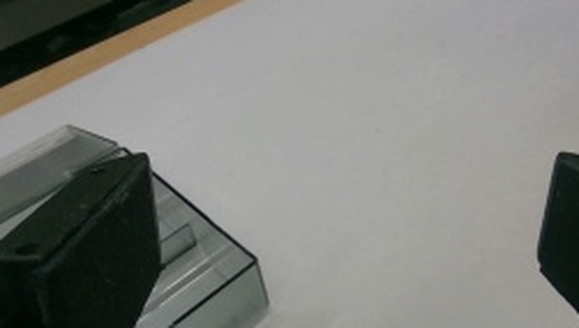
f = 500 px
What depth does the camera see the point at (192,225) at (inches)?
Its depth is about 10.0 inches.

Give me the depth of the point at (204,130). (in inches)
It's about 14.6 inches away.

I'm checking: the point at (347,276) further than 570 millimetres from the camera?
No

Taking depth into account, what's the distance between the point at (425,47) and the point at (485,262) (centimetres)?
roughly 22.6 centimetres

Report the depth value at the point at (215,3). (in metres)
0.577 metres.

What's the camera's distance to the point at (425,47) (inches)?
Somewhere near 16.3 inches.

